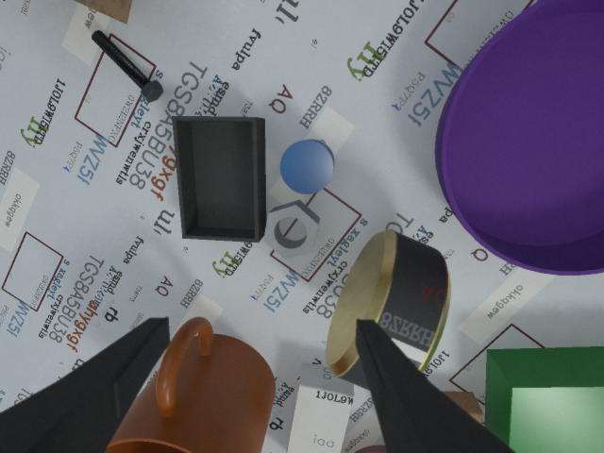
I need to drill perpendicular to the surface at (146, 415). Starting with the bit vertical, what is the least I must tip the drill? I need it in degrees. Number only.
90
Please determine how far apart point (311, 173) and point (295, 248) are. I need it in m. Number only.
0.05
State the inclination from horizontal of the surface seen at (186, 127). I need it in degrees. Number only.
89
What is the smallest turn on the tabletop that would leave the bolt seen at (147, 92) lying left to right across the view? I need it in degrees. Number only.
46
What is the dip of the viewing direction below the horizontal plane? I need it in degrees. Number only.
73
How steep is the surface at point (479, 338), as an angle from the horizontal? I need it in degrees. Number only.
0
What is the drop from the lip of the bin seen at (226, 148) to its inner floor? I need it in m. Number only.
0.02
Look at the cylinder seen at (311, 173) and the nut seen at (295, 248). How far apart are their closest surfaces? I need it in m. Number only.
0.01
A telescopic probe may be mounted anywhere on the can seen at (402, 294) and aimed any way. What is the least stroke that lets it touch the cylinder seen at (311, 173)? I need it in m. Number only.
0.04
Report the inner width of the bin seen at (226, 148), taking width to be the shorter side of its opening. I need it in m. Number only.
0.05
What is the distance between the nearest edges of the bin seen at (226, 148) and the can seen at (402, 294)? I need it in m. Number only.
0.06
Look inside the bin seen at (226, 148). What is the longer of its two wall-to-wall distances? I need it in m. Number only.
0.07
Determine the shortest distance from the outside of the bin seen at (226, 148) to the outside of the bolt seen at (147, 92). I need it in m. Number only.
0.02
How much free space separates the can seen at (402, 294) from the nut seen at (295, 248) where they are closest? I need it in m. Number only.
0.03
